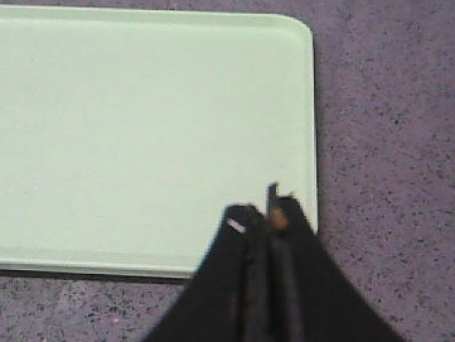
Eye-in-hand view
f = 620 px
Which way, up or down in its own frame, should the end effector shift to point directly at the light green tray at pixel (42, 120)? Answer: Go down.
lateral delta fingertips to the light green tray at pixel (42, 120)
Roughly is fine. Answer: Looks like 15cm to the left.
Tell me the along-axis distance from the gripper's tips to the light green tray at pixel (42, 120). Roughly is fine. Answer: 28cm from the fingertips.
